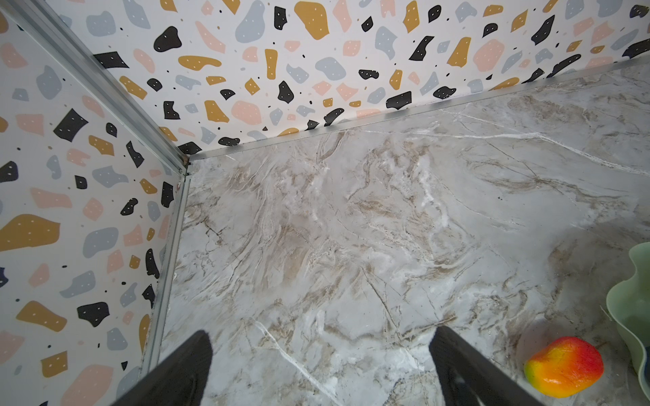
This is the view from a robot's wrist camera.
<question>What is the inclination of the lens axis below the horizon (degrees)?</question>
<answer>~59 deg.</answer>
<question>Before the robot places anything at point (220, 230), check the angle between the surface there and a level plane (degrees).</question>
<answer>~0 deg.</answer>
